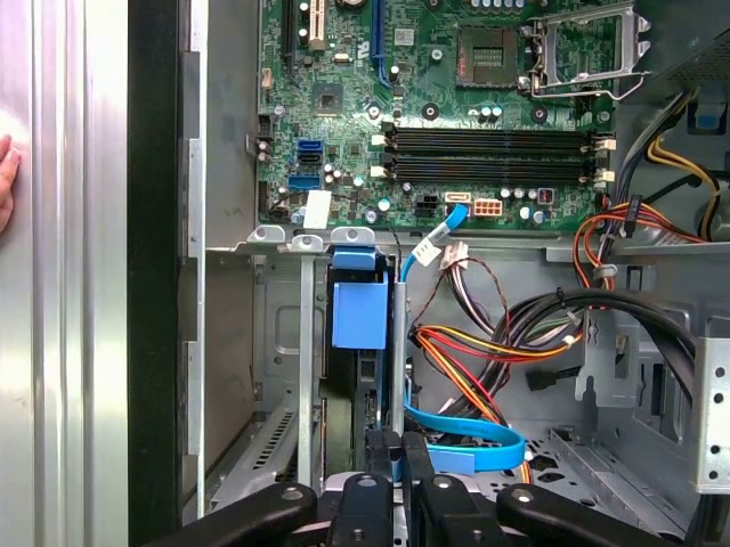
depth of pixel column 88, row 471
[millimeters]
349 millimeters
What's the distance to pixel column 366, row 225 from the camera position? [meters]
0.315 meters
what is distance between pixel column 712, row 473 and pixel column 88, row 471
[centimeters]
40.0 centimeters
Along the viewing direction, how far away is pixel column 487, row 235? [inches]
12.6 inches
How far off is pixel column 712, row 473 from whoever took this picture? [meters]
0.171 meters
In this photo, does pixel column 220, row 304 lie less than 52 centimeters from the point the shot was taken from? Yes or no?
yes
